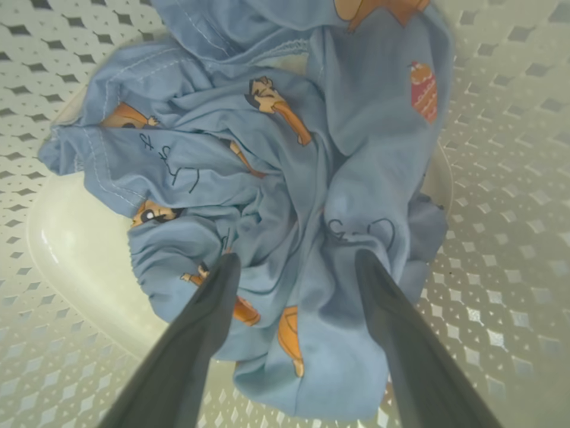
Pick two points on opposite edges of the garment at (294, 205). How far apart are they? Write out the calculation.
True size ≈ 18.5 cm
Edge pixels: (98, 198), (442, 211)
Size in the image = √((442 - 98)² + (211 - 198)²) = 344 px
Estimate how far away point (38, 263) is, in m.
0.183
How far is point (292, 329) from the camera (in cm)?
10.9
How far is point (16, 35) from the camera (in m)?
0.093
